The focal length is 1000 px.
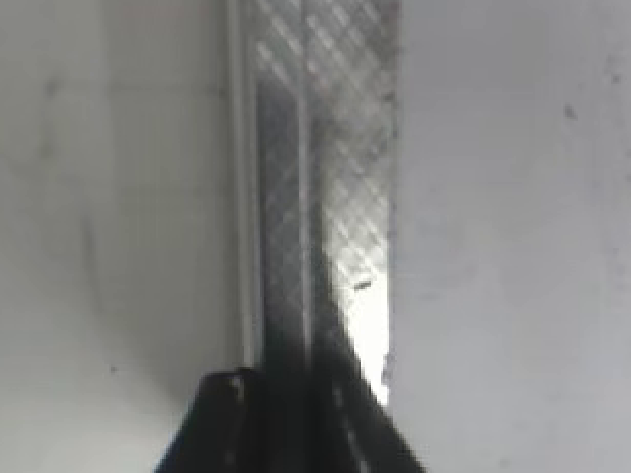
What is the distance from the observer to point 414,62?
104 millimetres

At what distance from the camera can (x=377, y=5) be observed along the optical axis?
0.10 meters

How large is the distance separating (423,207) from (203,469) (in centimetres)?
3.7

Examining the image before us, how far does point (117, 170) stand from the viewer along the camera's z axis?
105mm

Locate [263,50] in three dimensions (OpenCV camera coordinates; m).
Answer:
(-0.005, -0.018, 0.099)

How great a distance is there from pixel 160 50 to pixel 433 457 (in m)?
0.06

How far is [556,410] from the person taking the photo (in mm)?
126

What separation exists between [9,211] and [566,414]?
7.1cm

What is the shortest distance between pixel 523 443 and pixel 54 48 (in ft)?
0.24

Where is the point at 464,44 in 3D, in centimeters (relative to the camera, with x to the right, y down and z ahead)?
(1.5, -2.0, 10.5)

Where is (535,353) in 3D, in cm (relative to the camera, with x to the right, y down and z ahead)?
(2.6, 1.4, 12.2)

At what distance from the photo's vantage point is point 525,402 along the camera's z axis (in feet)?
0.41

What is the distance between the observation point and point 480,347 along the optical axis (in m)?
0.12

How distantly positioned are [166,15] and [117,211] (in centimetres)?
2.2

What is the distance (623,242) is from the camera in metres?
0.12

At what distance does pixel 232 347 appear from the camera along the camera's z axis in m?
0.12

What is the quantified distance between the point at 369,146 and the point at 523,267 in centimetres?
2.5

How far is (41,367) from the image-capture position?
0.12 m
